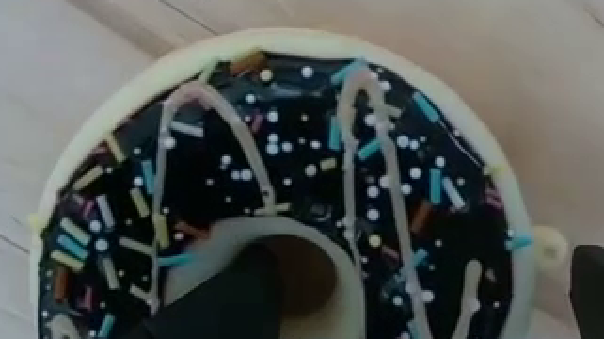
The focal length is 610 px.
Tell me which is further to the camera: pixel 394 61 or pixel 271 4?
pixel 271 4

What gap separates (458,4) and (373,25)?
0.016m

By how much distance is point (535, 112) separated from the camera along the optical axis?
0.357 ft

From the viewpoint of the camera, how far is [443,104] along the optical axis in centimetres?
8.6

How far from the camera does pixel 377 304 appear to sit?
90 mm

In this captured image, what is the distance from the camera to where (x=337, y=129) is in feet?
0.284

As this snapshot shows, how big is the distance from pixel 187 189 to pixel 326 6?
0.144 ft

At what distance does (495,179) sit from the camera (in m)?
0.087

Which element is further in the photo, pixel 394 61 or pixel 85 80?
pixel 85 80

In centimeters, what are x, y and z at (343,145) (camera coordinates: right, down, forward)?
(0.6, -0.3, 8.7)

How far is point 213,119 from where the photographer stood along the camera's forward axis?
0.088 m

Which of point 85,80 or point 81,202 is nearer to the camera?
point 81,202

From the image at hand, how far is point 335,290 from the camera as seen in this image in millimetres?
96

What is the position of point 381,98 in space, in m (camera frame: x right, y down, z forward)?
(0.011, -0.010, 0.086)

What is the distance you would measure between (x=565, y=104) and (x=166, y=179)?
7.1 centimetres

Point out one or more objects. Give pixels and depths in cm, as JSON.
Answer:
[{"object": "brown iced donut", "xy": [333, 161], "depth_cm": 8.7}]

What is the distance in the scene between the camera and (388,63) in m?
0.086

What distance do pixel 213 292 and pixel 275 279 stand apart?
0.041ft
